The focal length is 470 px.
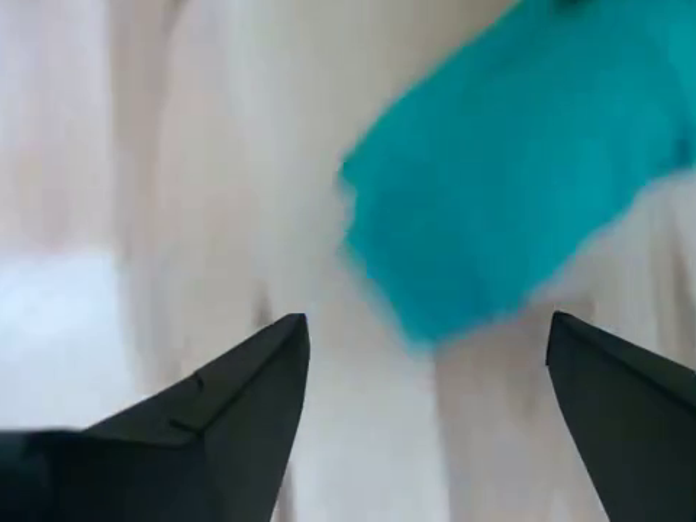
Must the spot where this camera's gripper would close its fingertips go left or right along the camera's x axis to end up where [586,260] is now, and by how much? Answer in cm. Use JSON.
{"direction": "right", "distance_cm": 4.0}

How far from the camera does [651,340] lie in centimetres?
11.3

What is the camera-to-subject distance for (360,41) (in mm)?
122

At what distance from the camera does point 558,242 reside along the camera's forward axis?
99 millimetres

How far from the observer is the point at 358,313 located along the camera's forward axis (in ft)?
0.42

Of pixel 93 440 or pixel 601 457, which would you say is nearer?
pixel 93 440

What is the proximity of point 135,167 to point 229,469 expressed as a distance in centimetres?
10.3

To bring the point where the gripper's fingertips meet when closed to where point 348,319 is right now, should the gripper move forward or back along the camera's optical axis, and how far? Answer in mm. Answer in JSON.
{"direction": "forward", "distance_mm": 22}

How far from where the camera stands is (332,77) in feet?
0.41

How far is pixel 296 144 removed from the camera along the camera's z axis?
128mm

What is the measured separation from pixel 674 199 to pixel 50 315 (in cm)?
17.7

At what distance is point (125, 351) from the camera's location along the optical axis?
0.473 ft

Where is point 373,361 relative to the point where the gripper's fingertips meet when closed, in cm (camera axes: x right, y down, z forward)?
(-1.3, 1.0, 2.1)

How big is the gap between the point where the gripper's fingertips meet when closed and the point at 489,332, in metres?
0.02

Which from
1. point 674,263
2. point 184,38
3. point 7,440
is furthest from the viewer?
point 184,38

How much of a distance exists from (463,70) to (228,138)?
0.07 meters

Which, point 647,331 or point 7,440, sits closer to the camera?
point 7,440

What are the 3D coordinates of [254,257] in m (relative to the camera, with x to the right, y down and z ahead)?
(-0.026, -0.001, 0.134)

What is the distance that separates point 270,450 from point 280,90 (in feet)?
0.30

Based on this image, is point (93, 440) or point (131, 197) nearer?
point (93, 440)

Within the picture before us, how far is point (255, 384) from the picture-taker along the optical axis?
0.07 meters

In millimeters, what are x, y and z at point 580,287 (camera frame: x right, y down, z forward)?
(60, 7, 116)

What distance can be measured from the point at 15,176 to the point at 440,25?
13.0 cm

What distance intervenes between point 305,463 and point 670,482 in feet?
0.32

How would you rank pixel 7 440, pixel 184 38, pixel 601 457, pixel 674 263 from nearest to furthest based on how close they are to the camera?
1. pixel 7 440
2. pixel 601 457
3. pixel 674 263
4. pixel 184 38

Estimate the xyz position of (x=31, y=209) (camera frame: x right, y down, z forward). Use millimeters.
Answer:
(-93, -15, 146)

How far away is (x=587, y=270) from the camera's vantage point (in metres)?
0.12
